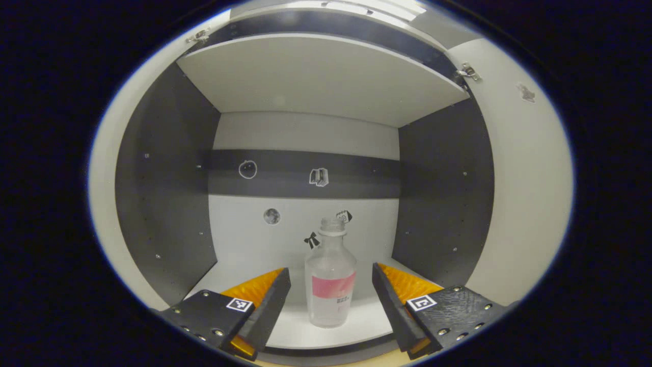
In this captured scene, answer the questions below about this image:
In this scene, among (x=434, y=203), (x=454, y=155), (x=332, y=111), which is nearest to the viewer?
(x=454, y=155)

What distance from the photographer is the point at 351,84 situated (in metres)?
0.241

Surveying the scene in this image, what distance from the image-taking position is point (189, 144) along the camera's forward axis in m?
0.219

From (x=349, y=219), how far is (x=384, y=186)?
0.436 ft

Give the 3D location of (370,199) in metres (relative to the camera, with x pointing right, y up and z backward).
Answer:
(0.112, -0.038, -0.400)

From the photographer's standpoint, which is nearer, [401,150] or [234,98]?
[234,98]

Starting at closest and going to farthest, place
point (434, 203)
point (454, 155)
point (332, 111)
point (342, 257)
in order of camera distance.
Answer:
point (342, 257)
point (454, 155)
point (434, 203)
point (332, 111)

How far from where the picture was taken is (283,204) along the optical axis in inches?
14.22

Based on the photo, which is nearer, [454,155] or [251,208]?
[454,155]

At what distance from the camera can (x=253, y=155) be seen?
345 millimetres

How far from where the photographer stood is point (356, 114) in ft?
1.215

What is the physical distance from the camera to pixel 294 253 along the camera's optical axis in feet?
1.212

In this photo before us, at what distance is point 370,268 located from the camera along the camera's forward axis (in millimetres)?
374

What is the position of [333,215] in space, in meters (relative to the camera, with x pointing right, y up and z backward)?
(0.018, -0.079, -0.384)

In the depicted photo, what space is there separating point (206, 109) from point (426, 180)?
530 millimetres

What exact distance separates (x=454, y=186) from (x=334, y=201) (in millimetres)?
270

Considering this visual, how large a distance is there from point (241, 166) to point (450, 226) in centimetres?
47.1

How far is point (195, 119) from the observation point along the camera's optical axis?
218 mm

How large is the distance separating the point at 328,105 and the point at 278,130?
133mm

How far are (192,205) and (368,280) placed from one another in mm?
433

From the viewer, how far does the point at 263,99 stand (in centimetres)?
29.3

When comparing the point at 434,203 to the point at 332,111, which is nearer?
the point at 434,203

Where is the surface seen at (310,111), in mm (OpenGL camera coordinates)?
(-38, 210, -367)
